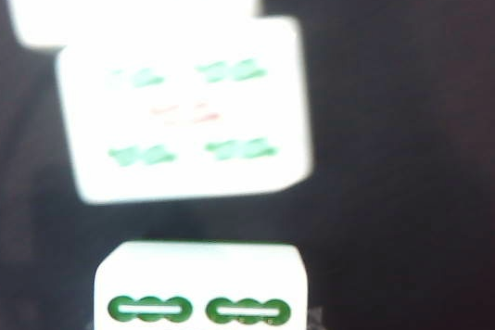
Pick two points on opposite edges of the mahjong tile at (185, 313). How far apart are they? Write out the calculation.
Real span ≈ 4.4 cm
Edge pixels: (94, 313), (307, 313)
Apparent span = 307 − 94 = 213 px
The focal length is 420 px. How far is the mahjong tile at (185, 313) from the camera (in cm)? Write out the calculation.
Depth = focal length × real span ÷ apparent span = 420 × 4.4 ÷ 213 = 8.7 cm
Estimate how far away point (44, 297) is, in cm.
11.2
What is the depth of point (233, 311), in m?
0.087
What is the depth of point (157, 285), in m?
0.088
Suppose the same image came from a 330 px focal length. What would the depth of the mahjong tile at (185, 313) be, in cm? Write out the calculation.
Depth = focal length × real span ÷ apparent span = 330 × 4.4 ÷ 213 = 6.8 cm
